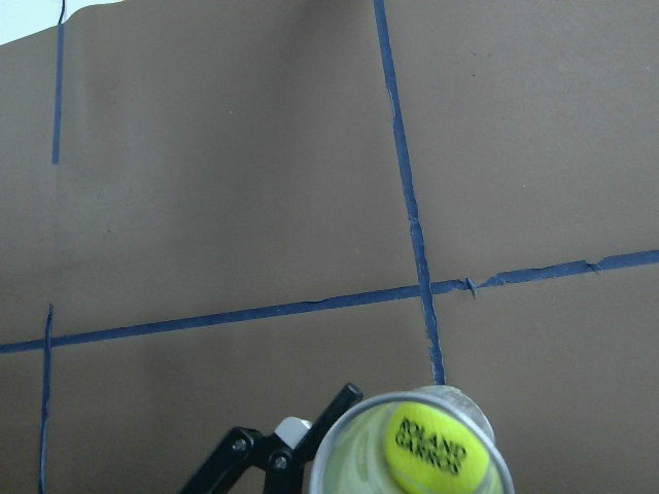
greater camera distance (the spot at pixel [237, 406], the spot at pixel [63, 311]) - the spot at pixel [63, 311]
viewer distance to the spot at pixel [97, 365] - 48cm
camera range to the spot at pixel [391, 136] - 44cm
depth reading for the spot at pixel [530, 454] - 36cm
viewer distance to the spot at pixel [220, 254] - 47cm
